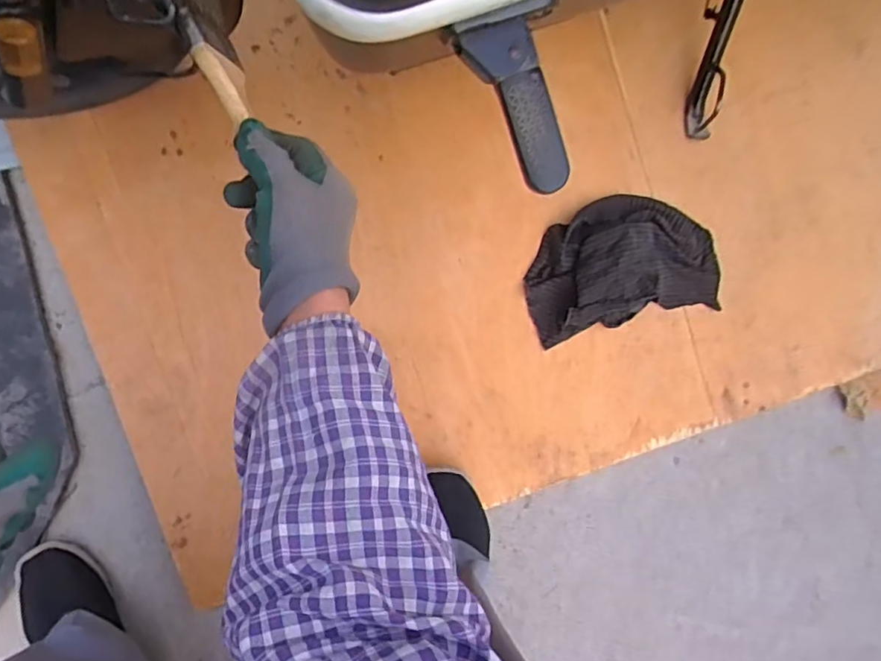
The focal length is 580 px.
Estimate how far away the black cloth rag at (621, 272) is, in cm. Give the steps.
Edges: (523, 285), (714, 242)
Physical size ≈ 22.5 cm
Size in the image = √((714 − 523)² + (285 − 242)²) = 196 px
Depth = focal length × physical size ÷ size in the image = 580 × 22.5 ÷ 196 = 66.6 cm
